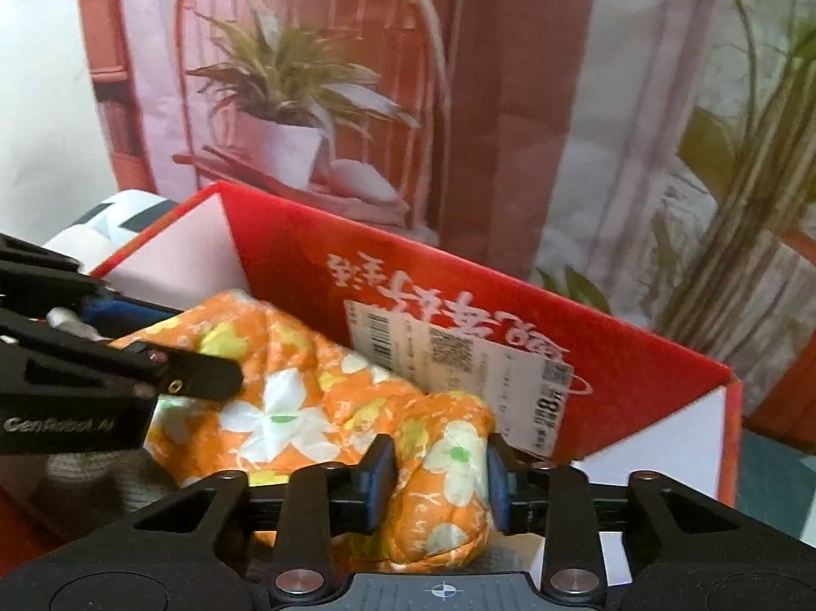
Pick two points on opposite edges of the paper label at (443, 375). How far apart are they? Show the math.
Physical size ≈ 13.2 cm
Opposite edges: (351, 345), (563, 414)
Size in the image = √((563 - 351)² + (414 - 345)²) = 223 px
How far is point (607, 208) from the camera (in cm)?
39.0
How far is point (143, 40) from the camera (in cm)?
48.9
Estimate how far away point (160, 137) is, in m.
0.616
